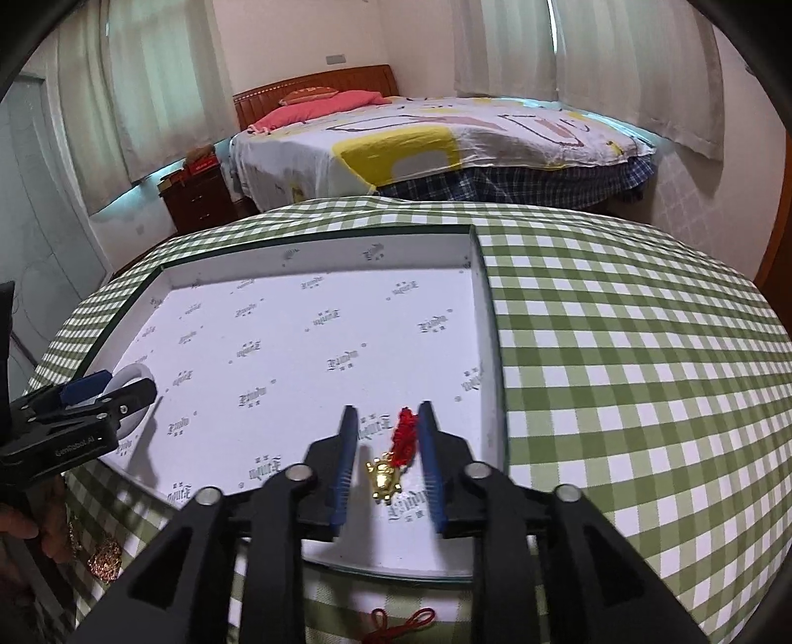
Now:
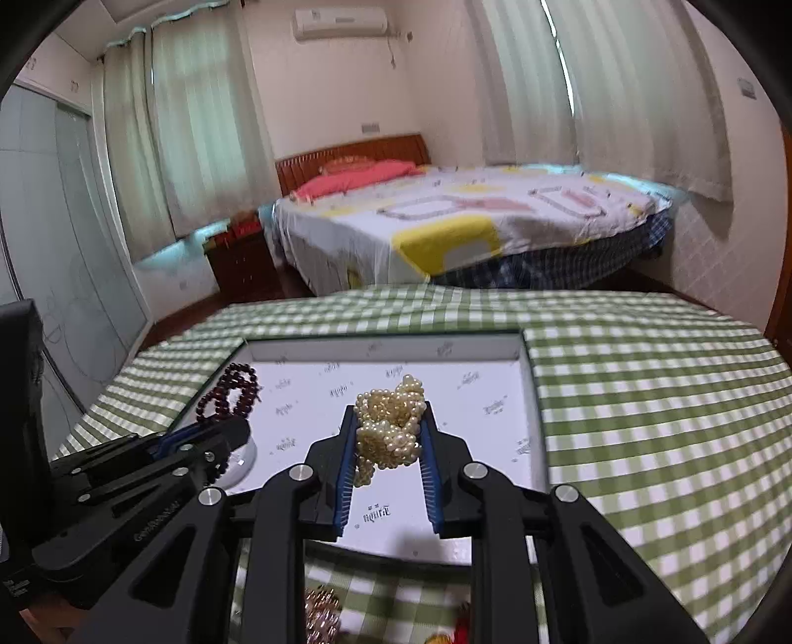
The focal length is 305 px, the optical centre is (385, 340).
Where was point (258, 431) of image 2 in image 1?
[160, 365]
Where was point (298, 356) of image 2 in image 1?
[212, 276]
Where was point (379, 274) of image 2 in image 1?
[319, 187]
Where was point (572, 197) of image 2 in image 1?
[547, 125]
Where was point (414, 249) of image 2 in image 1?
[357, 156]
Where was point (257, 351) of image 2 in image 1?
[173, 277]
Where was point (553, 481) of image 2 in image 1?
[514, 432]
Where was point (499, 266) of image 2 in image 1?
[458, 180]
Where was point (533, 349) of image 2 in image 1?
[491, 257]
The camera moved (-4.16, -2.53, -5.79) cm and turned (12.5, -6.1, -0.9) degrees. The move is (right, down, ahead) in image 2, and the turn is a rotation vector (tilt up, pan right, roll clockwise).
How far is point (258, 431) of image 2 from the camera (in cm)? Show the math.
Same point in image 1: (160, 365)
Lens distortion: too large to triangulate
Depth by eye: about 26.7 cm
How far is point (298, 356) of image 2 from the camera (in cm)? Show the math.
Same point in image 1: (212, 276)
Lens distortion: too large to triangulate
Depth by eye: about 35.0 cm
